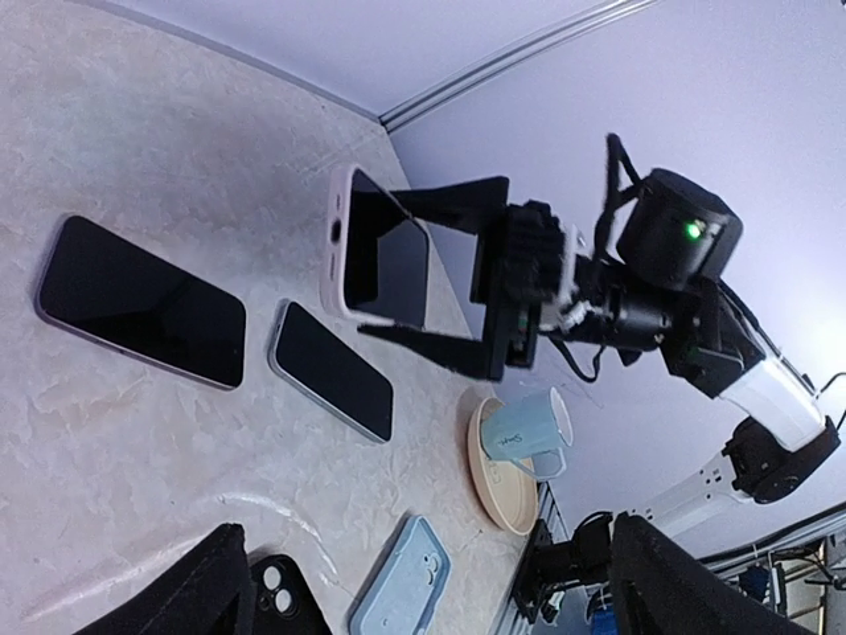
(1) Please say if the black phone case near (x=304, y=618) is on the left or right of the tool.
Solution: left
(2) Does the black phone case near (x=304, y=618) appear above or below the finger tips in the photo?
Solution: below
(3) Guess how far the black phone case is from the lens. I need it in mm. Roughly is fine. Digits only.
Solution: 258
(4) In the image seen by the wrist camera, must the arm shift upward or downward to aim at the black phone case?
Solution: down
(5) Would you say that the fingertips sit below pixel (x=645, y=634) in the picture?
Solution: no
